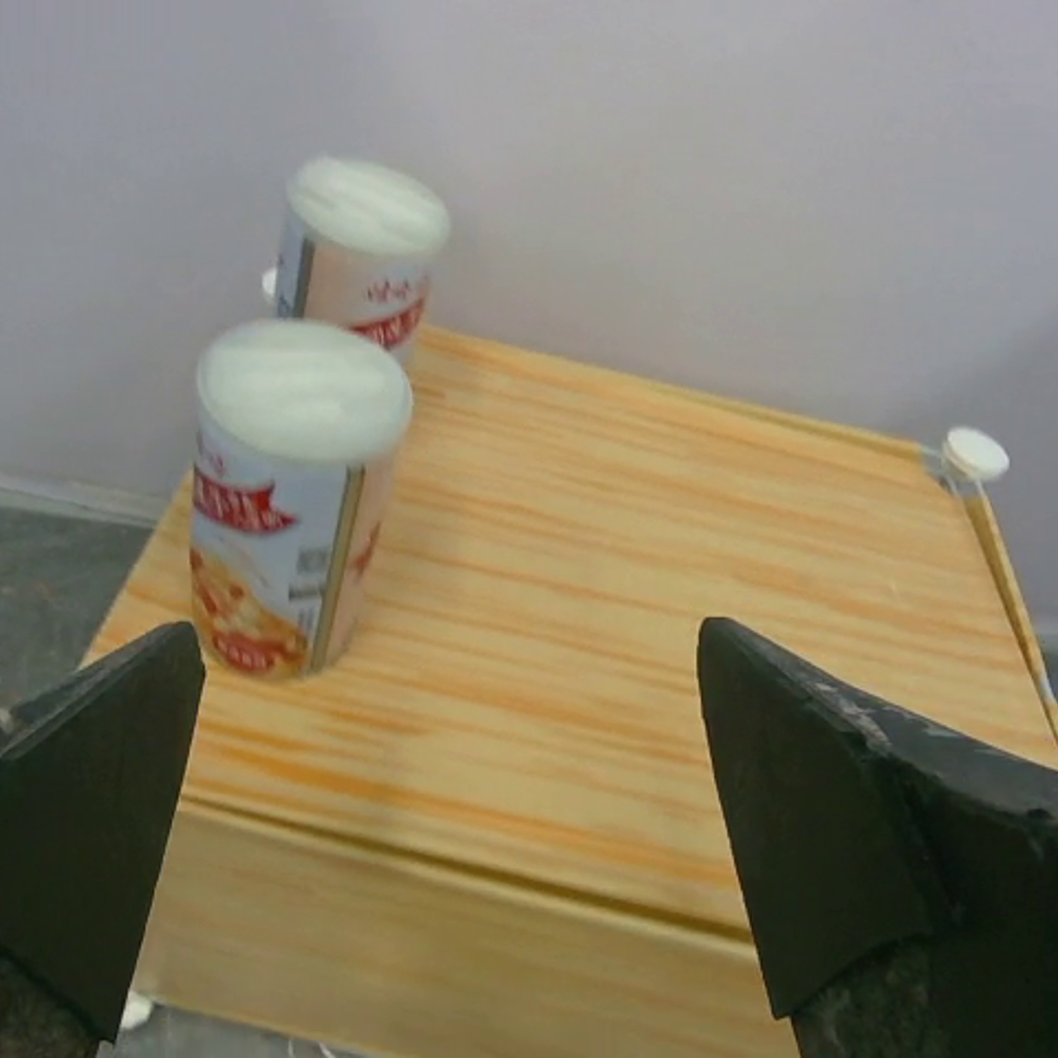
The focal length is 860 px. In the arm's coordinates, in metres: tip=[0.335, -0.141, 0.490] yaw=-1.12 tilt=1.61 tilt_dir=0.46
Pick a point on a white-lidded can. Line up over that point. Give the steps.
White-lidded can: at (305, 406)
Where the gripper would land: (362, 939)
Error right in the picture ≈ -0.035 m
Error up in the picture ≈ 0.115 m
Picture right, in the arm's axes = (cos(yaw), sin(yaw)) = (cos(-1.12), sin(-1.12)) = (0.436, -0.900)
Picture up, in the arm's axes = (-sin(yaw), cos(yaw)) = (0.900, 0.436)
Move = error right × picture right + error up × picture up = -0.035 × (0.436, -0.900) + 0.115 × (0.900, 0.436) = (0.088, 0.082) m
New position = tip + move = (0.335, -0.141) + (0.088, 0.082) = (0.423, -0.059) m
Distance to move = √(0.088² + 0.082²) = 0.120 m
Lined up to begin with (within 0.02 m)? 0.120 ≥ 0.02, so no
